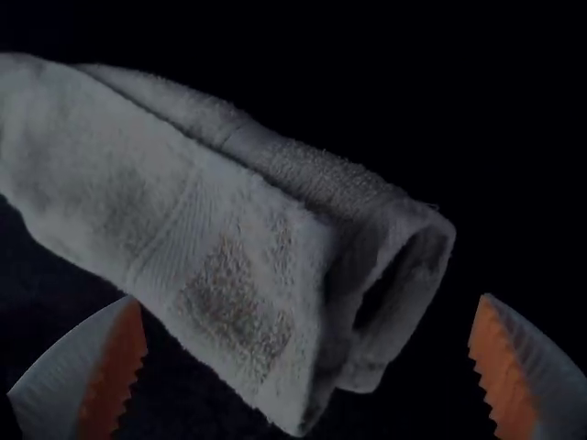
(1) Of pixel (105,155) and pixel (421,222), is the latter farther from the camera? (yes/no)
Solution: no
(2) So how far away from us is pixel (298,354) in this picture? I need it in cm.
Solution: 15.1
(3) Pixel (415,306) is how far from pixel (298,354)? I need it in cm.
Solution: 4.3
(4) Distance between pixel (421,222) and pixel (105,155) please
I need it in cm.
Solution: 14.8
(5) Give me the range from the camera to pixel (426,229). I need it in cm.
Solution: 15.3
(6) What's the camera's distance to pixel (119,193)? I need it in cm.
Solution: 20.8
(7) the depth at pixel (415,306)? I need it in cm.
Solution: 16.5
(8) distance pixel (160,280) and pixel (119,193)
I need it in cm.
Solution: 5.1
